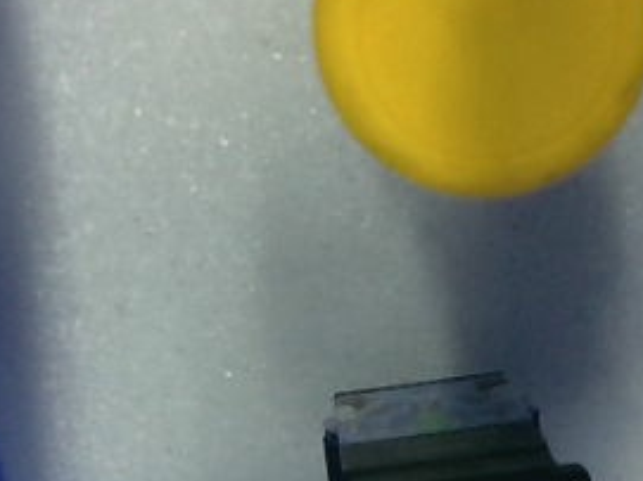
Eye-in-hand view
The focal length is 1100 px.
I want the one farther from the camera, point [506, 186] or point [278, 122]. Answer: Point [278, 122].
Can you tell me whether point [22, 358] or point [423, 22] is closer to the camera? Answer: Point [423, 22].
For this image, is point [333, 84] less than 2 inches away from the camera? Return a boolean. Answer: False
